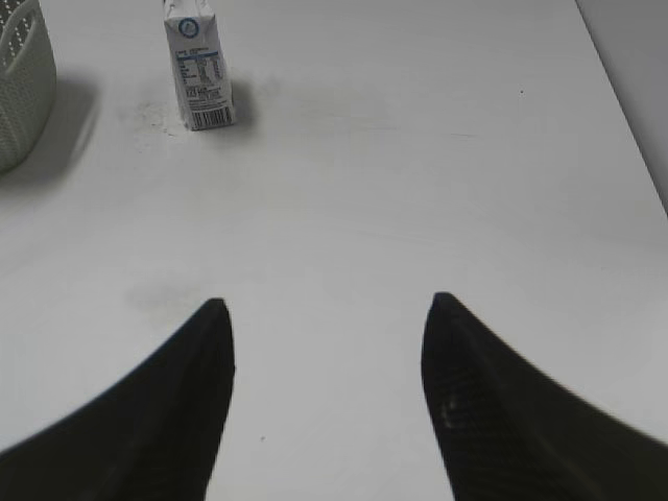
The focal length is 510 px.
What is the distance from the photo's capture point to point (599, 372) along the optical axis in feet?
1.04

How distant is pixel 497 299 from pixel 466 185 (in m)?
0.10

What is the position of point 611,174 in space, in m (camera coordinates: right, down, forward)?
(0.225, -0.046, 0.422)

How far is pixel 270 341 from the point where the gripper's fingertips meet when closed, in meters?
0.21

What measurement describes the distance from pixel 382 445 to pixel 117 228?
0.23 m

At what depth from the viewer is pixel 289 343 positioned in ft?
1.05

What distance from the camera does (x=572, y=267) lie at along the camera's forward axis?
1.194 ft

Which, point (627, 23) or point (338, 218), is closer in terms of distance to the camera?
point (338, 218)

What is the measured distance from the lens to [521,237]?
1.240 ft

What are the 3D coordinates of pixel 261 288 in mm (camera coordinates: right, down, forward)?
(-50, 38, 342)

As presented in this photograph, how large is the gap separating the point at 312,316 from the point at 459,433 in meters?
0.24

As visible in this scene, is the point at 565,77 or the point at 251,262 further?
the point at 565,77

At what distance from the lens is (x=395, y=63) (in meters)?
0.50

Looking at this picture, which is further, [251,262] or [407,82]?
[407,82]

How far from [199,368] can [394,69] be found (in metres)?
0.45

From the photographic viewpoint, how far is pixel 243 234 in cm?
36.9

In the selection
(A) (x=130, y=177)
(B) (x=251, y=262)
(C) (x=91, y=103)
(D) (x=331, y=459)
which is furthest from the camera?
(C) (x=91, y=103)

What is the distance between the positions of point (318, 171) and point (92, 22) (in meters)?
0.30

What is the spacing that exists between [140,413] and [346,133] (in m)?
0.38

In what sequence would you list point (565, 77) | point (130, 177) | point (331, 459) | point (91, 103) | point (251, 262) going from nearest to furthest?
point (331, 459)
point (251, 262)
point (130, 177)
point (91, 103)
point (565, 77)

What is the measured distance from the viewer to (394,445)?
0.29 m

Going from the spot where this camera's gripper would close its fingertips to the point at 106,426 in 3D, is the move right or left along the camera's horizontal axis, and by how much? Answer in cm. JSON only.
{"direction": "left", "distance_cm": 3.1}

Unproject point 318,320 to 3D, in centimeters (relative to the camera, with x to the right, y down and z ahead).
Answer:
(-1.1, 5.8, 33.0)

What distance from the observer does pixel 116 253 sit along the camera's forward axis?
354 millimetres

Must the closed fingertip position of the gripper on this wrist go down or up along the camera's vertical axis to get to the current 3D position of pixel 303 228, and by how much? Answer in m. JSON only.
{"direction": "up", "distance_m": 0.028}

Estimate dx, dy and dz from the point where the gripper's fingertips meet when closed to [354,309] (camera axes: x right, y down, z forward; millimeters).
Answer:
(13, 26, 215)

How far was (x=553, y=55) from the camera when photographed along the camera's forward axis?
1.706 ft
